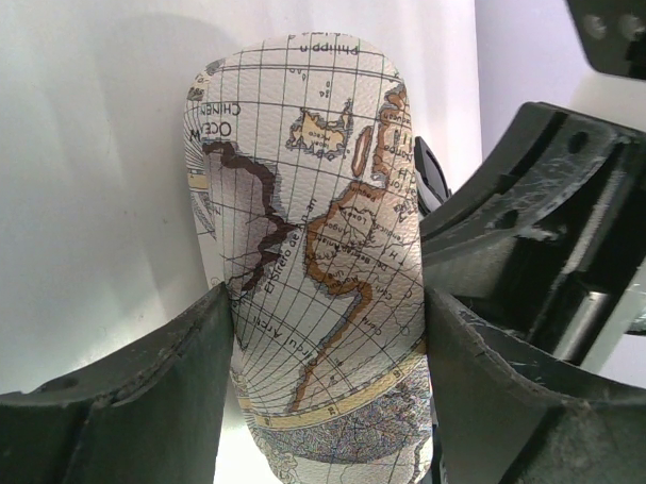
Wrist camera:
Ranking the spot at pixel (98, 157) and the spot at pixel (492, 261) by distance from the camera, which comes out farther? Tell me briefly.
The more distant is the spot at pixel (492, 261).
how far away is the spot at pixel (613, 67) from the spot at pixel (311, 418)
Tell me briefly.
Roughly 16.4 centimetres.
i need the depth for the spot at pixel (311, 418)
Tell me briefly.
Roughly 14.1 centimetres.
How far is the spot at pixel (78, 120) from me, looking through this camera? Tell me briefly.
13.3 centimetres from the camera.
the depth at the spot at pixel (519, 179)? Tell me briefly.
Depth: 16.2 centimetres.
